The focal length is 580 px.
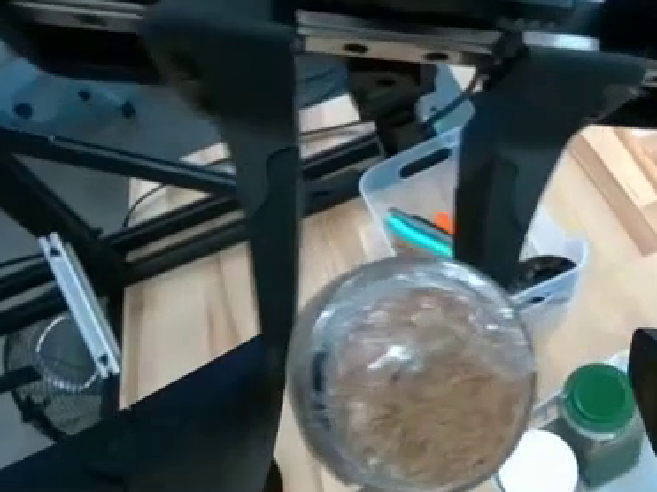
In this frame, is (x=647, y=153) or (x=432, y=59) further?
(x=647, y=153)

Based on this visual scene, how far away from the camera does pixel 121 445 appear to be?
6.8 cm

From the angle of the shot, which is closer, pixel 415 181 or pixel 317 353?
pixel 317 353

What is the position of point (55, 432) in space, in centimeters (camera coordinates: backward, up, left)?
(-136.4, -41.7, 59.8)

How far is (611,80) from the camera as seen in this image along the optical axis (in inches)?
4.61

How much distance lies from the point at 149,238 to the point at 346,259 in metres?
0.249

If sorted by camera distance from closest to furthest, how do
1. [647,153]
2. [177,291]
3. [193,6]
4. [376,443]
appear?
[376,443]
[193,6]
[647,153]
[177,291]

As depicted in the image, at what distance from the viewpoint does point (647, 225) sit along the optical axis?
49.7 cm

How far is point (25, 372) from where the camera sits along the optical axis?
1358 millimetres

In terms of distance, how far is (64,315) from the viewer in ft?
2.436

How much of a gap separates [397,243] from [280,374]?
19.10 inches

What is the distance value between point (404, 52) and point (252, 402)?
9.3 centimetres

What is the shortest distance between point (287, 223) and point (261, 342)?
1.20 inches

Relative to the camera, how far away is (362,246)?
0.605 meters

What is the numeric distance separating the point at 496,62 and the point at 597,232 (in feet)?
1.417

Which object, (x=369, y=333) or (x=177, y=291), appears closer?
(x=369, y=333)

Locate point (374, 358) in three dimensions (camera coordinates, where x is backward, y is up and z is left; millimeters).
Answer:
(-83, -16, -7)

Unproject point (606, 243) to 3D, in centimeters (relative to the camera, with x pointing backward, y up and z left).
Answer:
(-50.3, 0.3, -25.8)

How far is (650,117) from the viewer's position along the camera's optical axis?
0.162m

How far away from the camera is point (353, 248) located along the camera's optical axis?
23.93 inches

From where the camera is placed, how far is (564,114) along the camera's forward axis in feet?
0.400

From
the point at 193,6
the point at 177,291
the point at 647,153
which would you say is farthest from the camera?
the point at 177,291

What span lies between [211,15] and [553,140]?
0.076 m
